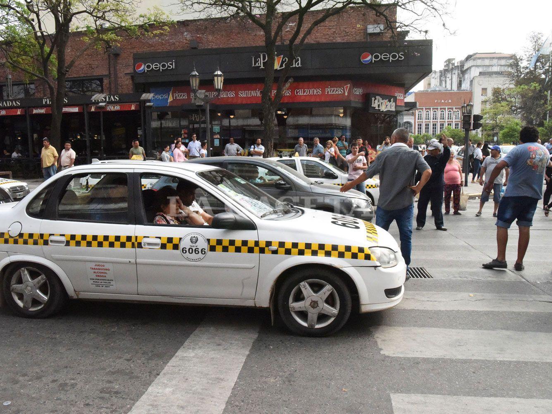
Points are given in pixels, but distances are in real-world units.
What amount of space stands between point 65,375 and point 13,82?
114 feet

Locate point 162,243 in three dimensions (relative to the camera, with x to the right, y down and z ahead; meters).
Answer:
(-1.04, 0.34, 4.35)

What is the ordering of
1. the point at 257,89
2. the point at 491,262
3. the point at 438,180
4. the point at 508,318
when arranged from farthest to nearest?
the point at 257,89, the point at 438,180, the point at 491,262, the point at 508,318

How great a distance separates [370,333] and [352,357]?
1.87 ft

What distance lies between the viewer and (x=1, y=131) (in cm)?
2851

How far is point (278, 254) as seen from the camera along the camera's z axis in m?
4.19

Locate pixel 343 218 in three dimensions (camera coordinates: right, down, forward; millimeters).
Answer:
(711, 126, 5024)

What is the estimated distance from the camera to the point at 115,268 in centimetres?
447

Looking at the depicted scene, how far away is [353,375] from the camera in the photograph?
3.58 metres

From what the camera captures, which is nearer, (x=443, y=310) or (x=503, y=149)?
(x=443, y=310)

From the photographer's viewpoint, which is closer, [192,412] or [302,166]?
[192,412]

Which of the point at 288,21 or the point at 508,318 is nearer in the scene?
the point at 508,318

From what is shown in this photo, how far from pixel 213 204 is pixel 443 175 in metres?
6.83

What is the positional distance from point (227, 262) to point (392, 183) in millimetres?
2651

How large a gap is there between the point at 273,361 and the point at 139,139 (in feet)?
78.8

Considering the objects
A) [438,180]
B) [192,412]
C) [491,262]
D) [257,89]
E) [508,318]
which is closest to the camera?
[192,412]

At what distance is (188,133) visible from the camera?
2665 cm

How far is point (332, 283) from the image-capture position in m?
4.19

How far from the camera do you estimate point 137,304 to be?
5.24 meters

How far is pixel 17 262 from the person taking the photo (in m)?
4.67

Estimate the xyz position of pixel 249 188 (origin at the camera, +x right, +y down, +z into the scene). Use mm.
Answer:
(-285, -204, 5224)

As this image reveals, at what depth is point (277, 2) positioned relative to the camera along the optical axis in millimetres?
17392

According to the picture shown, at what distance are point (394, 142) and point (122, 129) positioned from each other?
22.9 m
